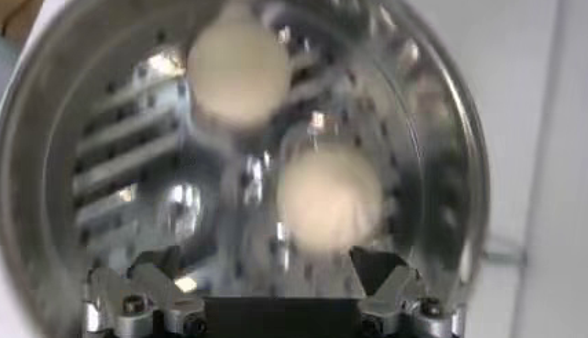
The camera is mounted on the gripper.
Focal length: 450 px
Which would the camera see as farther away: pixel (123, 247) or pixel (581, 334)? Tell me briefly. Pixel (581, 334) is deeper.
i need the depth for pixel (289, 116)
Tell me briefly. About 13.6 in.
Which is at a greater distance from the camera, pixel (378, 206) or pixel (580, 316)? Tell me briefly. I'd go with pixel (580, 316).
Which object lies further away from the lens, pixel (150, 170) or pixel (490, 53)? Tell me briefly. I'd go with pixel (490, 53).
